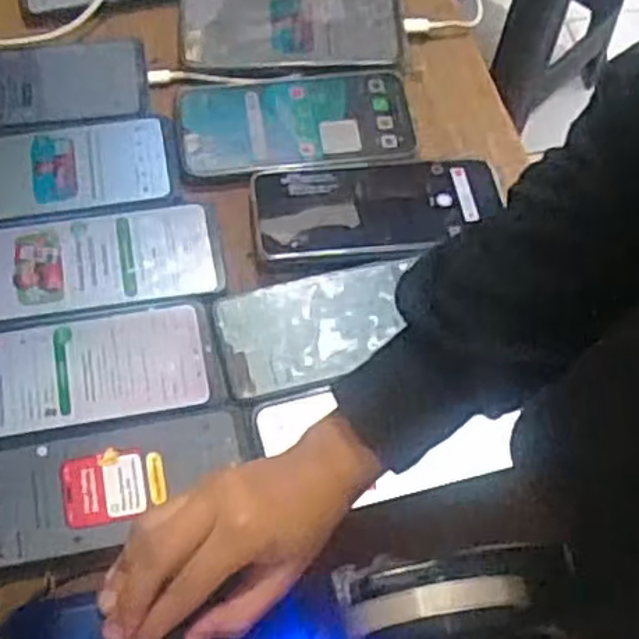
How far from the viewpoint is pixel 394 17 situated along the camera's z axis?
654 mm

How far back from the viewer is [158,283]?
1.786ft

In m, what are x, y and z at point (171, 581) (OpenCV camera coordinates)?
(-0.066, 0.118, 0.369)

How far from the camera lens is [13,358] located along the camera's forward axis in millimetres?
511

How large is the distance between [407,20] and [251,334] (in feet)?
0.950

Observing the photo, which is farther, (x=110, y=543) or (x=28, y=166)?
(x=28, y=166)

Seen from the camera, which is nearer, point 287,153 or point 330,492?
point 330,492

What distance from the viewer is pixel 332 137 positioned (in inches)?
23.82

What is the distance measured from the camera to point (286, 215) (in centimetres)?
56.6

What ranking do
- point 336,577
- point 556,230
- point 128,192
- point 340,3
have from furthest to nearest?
1. point 340,3
2. point 128,192
3. point 336,577
4. point 556,230

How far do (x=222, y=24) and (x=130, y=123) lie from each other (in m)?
0.116

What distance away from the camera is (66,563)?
0.468 m

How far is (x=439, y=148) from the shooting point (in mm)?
613

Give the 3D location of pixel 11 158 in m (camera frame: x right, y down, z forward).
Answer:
(-0.218, -0.115, 0.577)

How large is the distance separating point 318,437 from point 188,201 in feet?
0.712

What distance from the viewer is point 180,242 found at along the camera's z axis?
562 millimetres

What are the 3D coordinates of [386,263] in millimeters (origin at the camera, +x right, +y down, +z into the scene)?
(43, -37, 554)

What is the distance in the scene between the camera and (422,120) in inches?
24.57

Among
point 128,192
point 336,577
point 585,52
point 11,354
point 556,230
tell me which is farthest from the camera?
point 585,52

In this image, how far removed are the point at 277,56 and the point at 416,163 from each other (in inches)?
5.38

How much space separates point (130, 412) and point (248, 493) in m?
0.140

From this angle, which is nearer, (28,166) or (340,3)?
(28,166)

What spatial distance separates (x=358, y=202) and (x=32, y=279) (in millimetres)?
225
